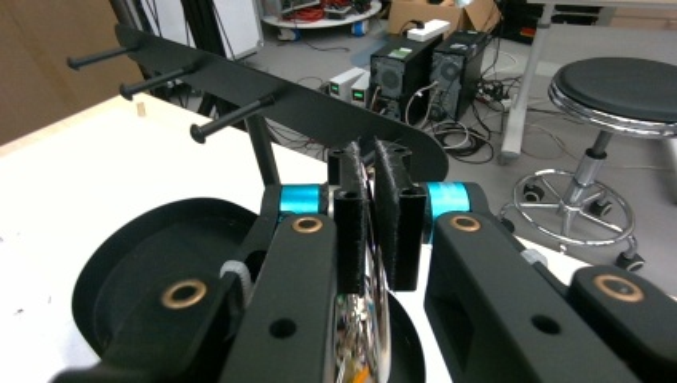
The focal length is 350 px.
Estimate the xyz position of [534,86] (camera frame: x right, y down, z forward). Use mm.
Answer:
(1081, -575, 1906)

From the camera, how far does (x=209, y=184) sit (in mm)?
410

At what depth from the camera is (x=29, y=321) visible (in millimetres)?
288

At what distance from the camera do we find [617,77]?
2.609ft

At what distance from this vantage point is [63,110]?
61.67 inches

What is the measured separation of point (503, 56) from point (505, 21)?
378 millimetres

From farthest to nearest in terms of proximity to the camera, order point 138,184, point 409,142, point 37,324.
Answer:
point 138,184 > point 37,324 > point 409,142

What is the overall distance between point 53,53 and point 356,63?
1.552m

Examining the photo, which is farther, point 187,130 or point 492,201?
point 492,201

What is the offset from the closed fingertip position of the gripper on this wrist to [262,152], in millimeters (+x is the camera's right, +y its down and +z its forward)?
(-56, -31, 106)

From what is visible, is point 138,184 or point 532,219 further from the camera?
point 532,219

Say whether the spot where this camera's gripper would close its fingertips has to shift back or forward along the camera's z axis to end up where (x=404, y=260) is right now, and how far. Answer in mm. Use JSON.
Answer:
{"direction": "back", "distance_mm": 24}

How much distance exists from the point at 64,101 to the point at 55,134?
1347 millimetres

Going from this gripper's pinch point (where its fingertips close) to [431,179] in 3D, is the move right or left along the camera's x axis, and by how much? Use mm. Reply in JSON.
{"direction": "right", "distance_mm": 23}

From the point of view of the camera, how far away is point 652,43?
122.8 cm

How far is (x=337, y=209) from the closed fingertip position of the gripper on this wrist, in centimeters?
2.8

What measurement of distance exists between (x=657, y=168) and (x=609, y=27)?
1.887ft

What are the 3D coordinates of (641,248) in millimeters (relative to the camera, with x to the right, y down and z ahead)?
(953, 181, 1085)

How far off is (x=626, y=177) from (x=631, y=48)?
47.8 centimetres

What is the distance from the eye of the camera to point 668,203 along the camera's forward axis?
121.3cm

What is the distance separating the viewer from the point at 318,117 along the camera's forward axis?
0.150 m

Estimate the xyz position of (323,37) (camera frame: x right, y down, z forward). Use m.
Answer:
(-0.116, -1.175, 2.650)

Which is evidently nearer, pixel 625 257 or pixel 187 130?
pixel 187 130

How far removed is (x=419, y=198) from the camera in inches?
3.26

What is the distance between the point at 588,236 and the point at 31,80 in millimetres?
2202

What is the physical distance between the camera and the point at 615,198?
1102 mm

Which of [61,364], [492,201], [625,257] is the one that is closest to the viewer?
[61,364]
